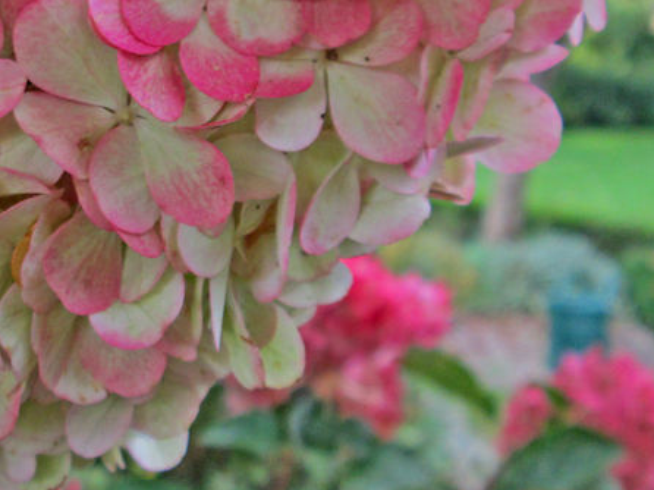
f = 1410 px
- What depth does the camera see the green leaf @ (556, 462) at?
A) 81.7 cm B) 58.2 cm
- A) 81.7 cm
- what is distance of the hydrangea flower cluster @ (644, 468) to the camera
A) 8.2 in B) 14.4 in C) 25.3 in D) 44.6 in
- D) 44.6 in
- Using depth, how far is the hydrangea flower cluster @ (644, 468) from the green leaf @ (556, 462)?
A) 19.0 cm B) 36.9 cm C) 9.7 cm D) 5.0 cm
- B) 36.9 cm
